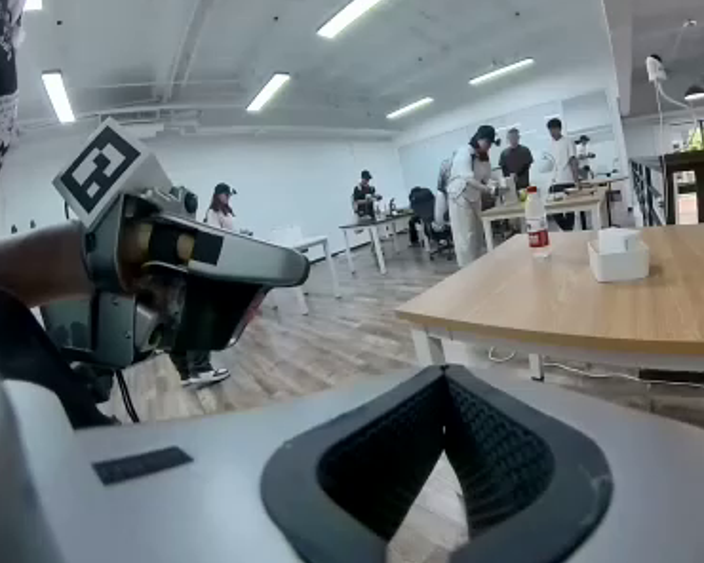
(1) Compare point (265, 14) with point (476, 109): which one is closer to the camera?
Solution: point (265, 14)
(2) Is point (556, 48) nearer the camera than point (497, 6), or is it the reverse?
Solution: point (497, 6)
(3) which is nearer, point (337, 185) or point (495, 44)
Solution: point (495, 44)
